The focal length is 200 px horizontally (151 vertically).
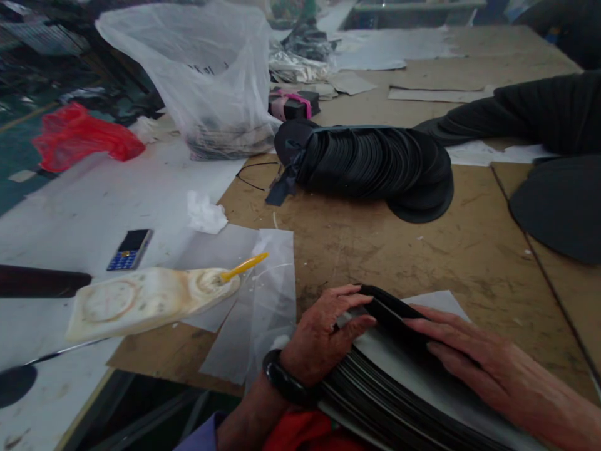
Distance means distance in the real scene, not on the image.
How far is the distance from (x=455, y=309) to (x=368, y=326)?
23.5 cm

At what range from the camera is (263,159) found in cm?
62.0

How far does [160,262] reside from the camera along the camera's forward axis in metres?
0.484

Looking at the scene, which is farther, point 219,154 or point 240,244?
point 219,154

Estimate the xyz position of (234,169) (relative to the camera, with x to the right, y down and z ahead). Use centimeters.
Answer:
(-19.9, -22.9, 62.4)

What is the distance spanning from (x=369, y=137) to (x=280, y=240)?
35.5 cm

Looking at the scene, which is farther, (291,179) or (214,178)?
(214,178)

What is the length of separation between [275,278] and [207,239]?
8.46 inches

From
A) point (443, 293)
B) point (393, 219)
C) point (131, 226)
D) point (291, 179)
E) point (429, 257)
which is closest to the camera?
point (443, 293)

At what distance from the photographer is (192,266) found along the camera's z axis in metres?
0.459

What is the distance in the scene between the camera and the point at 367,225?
0.439 meters

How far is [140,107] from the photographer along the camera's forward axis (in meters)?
0.851

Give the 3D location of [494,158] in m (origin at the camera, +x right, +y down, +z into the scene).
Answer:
(0.548, -0.251, 0.486)

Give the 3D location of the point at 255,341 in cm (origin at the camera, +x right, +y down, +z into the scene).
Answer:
(-7.5, 26.3, 35.0)

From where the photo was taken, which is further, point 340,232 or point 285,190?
point 285,190

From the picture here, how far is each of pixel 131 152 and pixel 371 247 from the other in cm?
86.1

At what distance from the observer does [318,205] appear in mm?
493

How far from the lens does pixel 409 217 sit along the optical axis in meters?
0.427

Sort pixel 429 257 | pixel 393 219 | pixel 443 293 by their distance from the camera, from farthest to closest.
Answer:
pixel 393 219, pixel 429 257, pixel 443 293

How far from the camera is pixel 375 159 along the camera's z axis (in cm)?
38.0

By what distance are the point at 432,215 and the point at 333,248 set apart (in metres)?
0.252

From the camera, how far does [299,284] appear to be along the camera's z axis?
1.293 ft

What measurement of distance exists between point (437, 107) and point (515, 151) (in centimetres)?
34.6
